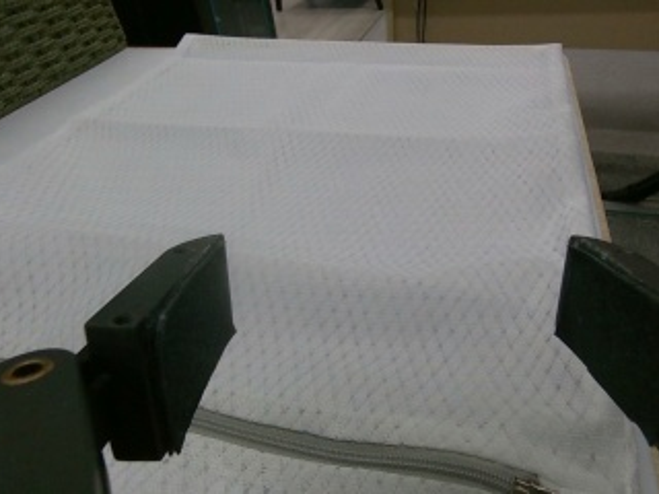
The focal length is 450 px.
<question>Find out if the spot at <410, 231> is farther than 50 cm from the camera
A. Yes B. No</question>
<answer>B</answer>
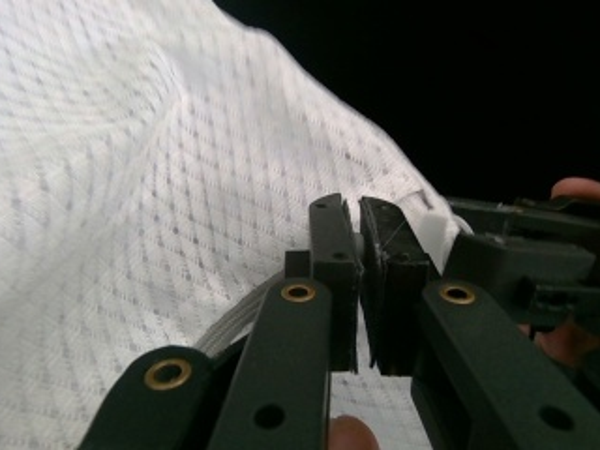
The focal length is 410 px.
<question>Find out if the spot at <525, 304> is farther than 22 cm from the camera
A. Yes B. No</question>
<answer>B</answer>
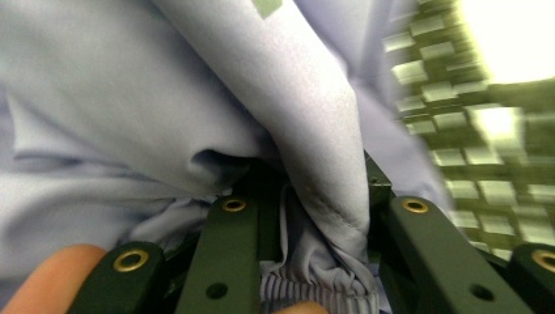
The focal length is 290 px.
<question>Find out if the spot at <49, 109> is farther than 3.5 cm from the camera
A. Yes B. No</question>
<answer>A</answer>
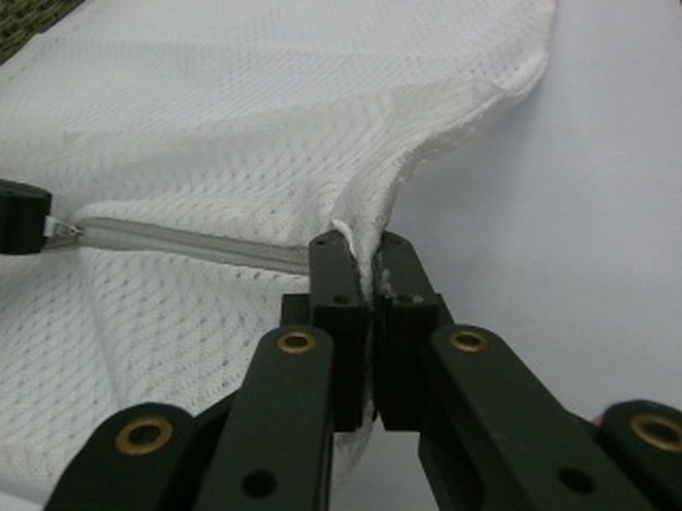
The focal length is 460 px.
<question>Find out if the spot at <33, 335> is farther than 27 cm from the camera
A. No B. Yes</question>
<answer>A</answer>
